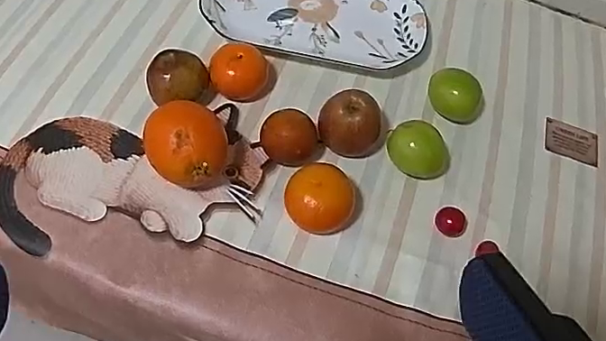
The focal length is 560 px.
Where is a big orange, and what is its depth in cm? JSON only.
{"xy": [239, 70], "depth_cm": 57.9}
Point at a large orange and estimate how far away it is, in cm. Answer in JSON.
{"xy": [184, 139], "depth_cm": 49.3}
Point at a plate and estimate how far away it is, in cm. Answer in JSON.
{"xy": [284, 5], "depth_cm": 68.6}
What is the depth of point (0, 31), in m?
0.681
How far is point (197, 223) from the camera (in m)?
0.518
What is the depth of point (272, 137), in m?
0.528
